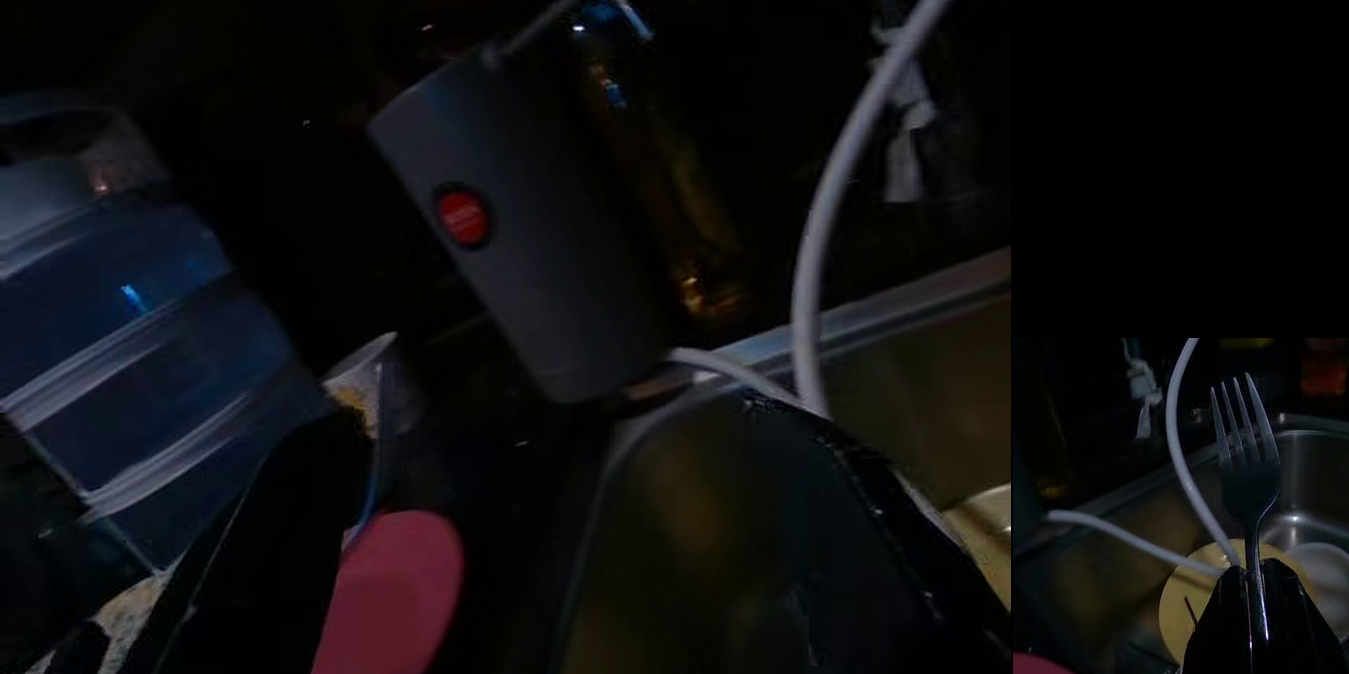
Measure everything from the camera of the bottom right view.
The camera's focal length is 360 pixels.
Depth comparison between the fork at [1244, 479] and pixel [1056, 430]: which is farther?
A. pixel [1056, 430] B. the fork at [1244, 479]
A
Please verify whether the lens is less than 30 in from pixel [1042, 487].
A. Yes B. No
A
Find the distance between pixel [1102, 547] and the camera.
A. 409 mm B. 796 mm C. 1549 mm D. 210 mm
A
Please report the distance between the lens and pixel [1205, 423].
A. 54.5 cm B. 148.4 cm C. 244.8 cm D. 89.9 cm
A
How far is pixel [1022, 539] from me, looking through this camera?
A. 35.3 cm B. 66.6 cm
A
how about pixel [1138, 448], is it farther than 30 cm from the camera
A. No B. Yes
B
